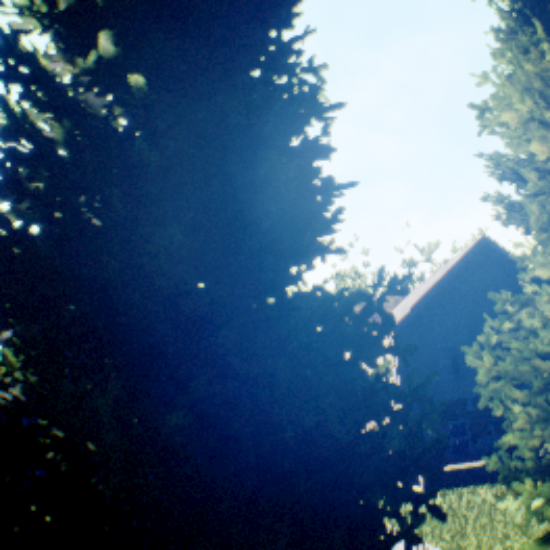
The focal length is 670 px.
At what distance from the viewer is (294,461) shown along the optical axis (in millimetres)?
6112

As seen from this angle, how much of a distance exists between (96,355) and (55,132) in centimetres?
211

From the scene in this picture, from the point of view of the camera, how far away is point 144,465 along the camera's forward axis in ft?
18.5

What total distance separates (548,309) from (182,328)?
18.0ft

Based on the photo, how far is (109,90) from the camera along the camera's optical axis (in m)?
6.36

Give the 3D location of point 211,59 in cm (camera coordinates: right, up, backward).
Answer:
(-69, 237, -730)

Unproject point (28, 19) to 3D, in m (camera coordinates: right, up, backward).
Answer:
(-2.85, 3.02, -8.16)

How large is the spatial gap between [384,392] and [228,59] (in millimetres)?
3850

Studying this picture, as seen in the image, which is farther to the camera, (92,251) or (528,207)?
(528,207)

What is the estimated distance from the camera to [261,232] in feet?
21.9

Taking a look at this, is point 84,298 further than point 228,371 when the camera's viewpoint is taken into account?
Yes

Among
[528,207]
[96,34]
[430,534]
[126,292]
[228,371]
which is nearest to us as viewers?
[228,371]

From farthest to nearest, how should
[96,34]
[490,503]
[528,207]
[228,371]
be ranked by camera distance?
[490,503] → [528,207] → [96,34] → [228,371]

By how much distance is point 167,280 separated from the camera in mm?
6379

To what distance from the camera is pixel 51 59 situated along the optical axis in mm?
7869

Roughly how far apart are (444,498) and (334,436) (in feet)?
68.5

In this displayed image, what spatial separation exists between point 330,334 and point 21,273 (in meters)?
2.59

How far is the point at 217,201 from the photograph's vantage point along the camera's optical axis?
594 centimetres

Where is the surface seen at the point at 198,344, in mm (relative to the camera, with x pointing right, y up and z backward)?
(-637, -590, -6400)

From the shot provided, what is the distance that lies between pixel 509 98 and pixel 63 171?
626cm

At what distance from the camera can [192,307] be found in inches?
252

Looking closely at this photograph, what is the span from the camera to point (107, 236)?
6810 millimetres

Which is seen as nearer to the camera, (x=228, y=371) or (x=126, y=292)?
(x=228, y=371)
